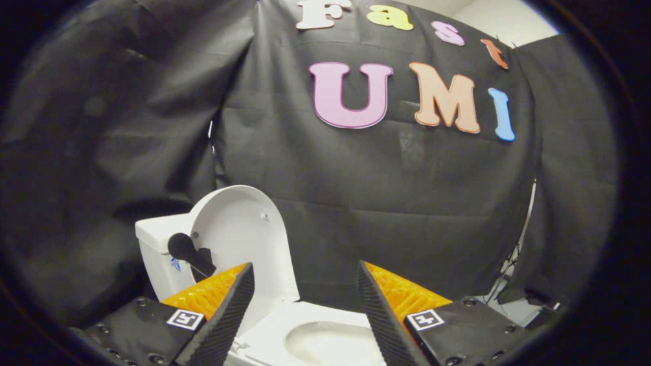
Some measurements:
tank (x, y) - <155, 247>
